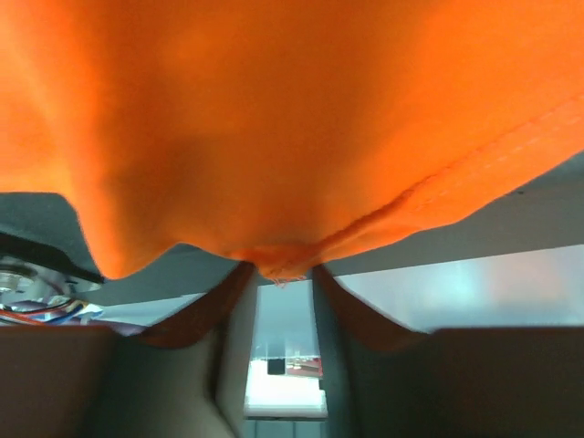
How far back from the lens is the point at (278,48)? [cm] 6.0
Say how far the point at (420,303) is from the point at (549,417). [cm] 21.6
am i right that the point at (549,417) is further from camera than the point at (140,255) no
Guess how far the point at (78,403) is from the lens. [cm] 2.9
